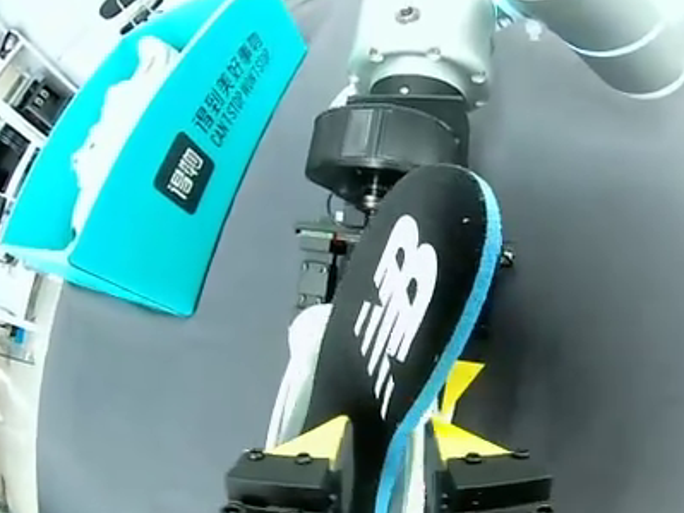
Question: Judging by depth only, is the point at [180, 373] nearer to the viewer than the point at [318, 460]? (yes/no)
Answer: no

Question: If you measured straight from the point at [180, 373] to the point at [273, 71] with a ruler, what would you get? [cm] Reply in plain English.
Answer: Between the point at [180, 373] and the point at [273, 71], the distance is 33.2 cm.

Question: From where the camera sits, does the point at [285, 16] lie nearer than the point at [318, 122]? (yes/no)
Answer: no

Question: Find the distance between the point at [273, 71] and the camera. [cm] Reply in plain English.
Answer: From the lens, the point at [273, 71] is about 37.6 cm away.

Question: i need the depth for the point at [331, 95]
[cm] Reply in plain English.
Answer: Measured from the camera, the point at [331, 95] is 37.2 cm away.

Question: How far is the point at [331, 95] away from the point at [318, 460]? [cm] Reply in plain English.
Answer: The estimated distance from the point at [318, 460] to the point at [331, 95] is 36.9 cm.

